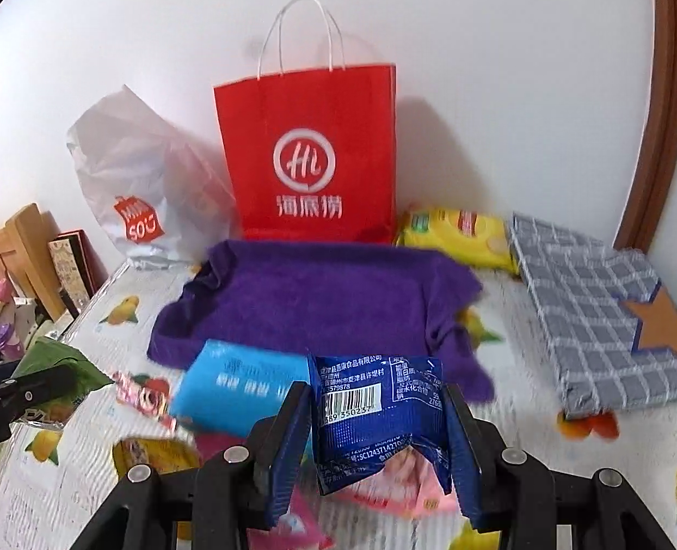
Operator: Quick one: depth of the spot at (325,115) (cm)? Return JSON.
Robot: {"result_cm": 36.8}
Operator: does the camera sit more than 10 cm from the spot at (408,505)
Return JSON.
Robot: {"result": true}
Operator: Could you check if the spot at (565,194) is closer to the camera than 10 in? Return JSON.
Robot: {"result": false}
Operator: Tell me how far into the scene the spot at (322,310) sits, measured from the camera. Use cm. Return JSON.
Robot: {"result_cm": 40.8}
